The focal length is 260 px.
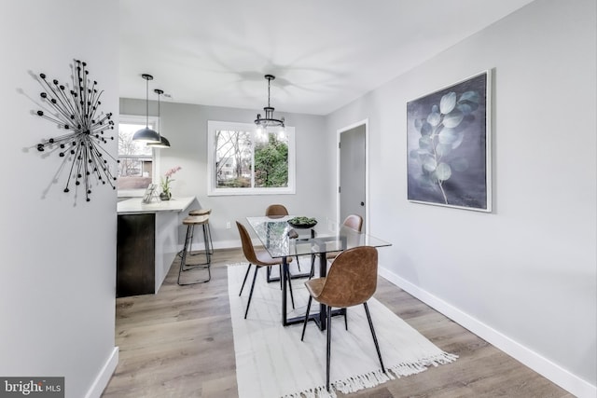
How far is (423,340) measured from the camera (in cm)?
208

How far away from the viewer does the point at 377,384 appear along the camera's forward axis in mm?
1644

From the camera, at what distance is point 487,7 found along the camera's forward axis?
6.16 ft

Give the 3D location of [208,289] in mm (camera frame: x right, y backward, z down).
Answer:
(-1059, -3021, 1064)

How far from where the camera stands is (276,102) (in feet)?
14.1

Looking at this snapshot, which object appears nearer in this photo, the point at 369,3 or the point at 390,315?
the point at 369,3

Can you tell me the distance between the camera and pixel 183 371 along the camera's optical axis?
1.75 meters

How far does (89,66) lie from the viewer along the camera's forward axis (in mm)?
1409

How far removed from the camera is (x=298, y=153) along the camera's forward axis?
511 centimetres

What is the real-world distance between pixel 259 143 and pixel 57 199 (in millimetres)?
3946

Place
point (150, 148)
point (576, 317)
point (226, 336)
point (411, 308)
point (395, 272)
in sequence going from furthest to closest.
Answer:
1. point (150, 148)
2. point (395, 272)
3. point (411, 308)
4. point (226, 336)
5. point (576, 317)

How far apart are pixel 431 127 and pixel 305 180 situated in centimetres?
288

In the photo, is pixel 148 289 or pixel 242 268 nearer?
pixel 148 289

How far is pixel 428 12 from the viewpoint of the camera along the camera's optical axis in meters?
1.96

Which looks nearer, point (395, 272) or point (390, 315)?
point (390, 315)

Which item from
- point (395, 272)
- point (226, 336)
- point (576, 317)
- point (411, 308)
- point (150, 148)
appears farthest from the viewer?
point (150, 148)

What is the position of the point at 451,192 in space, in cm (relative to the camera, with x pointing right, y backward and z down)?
(142, -238, -6)

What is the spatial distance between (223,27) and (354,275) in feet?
7.32

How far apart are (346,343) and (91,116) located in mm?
2295

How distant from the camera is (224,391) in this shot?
1.59m

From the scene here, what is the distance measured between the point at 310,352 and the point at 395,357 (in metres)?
0.62

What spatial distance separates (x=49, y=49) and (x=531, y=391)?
316 centimetres

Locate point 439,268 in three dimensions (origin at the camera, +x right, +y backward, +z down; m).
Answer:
(1.41, -2.57, 0.70)
